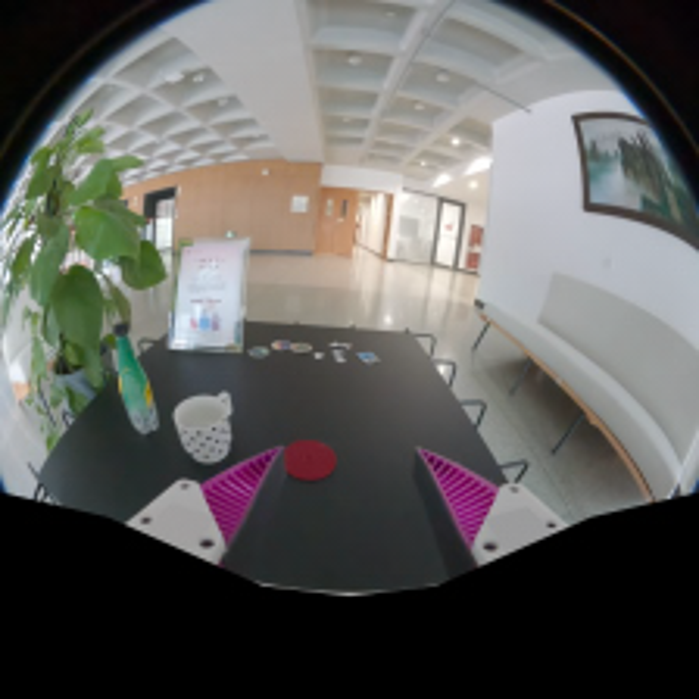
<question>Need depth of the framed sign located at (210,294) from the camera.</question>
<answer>70.7 centimeters.</answer>
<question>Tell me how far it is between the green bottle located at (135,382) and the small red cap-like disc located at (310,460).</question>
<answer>32.7 centimeters.</answer>
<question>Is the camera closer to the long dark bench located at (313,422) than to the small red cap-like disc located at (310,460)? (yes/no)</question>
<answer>No.</answer>
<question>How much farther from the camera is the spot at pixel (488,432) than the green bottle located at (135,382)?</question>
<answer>74.6 centimeters.</answer>
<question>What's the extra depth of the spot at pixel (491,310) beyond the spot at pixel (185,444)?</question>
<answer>147.6 centimeters.</answer>
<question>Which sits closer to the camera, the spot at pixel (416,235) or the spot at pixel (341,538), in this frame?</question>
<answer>The spot at pixel (341,538).</answer>
